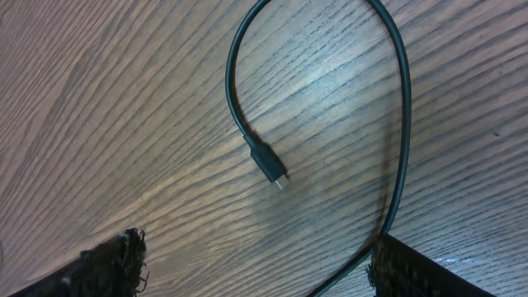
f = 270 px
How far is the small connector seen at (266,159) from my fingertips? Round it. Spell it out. Three inches.
